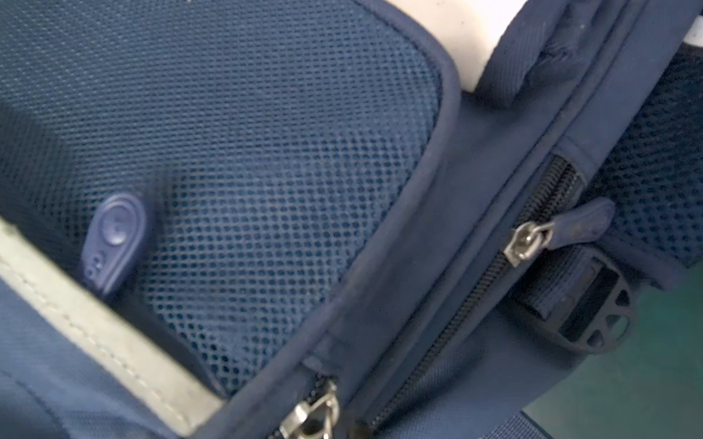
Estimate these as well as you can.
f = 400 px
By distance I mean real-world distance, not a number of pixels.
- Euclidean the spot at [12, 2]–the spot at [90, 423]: 5 inches
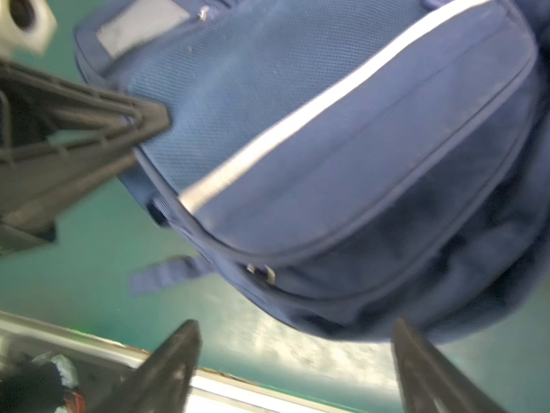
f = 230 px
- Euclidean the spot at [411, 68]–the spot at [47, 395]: 17 inches
